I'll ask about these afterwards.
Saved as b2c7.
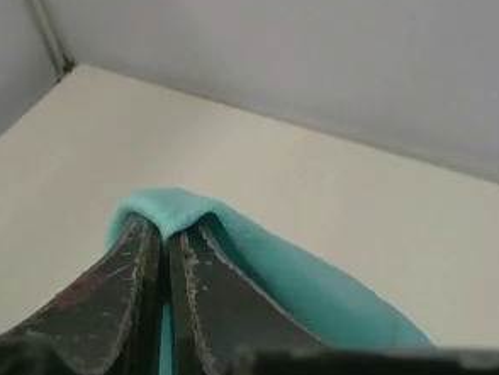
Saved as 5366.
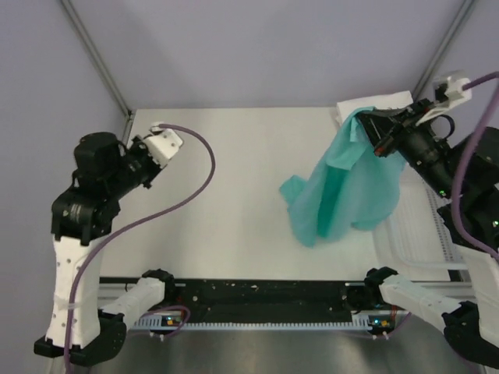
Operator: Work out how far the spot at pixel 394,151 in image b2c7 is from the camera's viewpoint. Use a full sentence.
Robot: Looking through the camera, the spot at pixel 394,151 in image b2c7 is about 871 mm away.
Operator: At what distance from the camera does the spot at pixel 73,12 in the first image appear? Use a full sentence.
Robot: The spot at pixel 73,12 in the first image has a depth from the camera of 1037 mm.
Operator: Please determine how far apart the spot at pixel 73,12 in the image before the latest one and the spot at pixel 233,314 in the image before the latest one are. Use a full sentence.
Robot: As the crow flies, the spot at pixel 73,12 in the image before the latest one to the spot at pixel 233,314 in the image before the latest one is 1036 mm.
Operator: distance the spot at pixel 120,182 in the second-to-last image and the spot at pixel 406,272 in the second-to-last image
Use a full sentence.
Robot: The Euclidean distance from the spot at pixel 120,182 in the second-to-last image to the spot at pixel 406,272 in the second-to-last image measures 389 mm.
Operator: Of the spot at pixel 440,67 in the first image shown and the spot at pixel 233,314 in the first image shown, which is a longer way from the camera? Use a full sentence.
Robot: Looking at the spot at pixel 440,67 in the first image shown and the spot at pixel 233,314 in the first image shown, the one further back is the spot at pixel 440,67 in the first image shown.
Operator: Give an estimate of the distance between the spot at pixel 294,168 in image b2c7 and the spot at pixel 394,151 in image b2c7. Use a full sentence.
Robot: Measured point to point, the spot at pixel 294,168 in image b2c7 and the spot at pixel 394,151 in image b2c7 are 129 mm apart.
